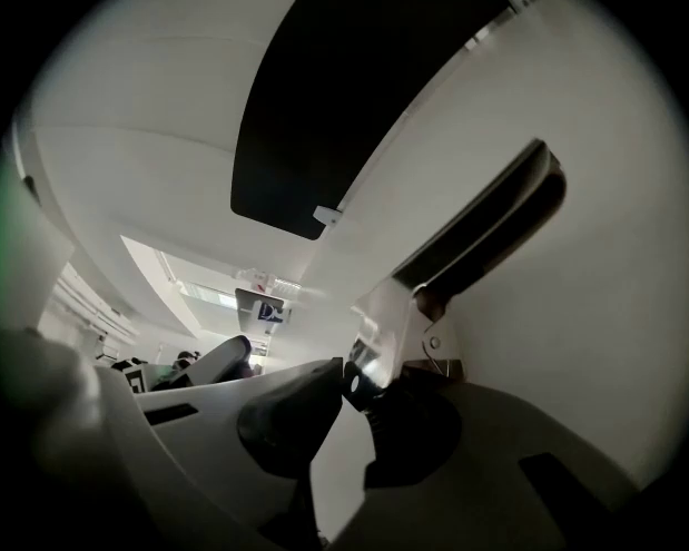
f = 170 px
Q1. distance from camera to the spot at column 414, row 240 in cm? Digits only.
A1. 15.4

Q2. Give me the range from the camera to the spot at column 206, row 263. In cm, please. Digits only.
A2. 66.6

Q3. If you measured straight from the spot at column 330, row 165 to the spot at column 423, row 141 with a ruler, what would you get in cm? Digits only.
A3. 18.4

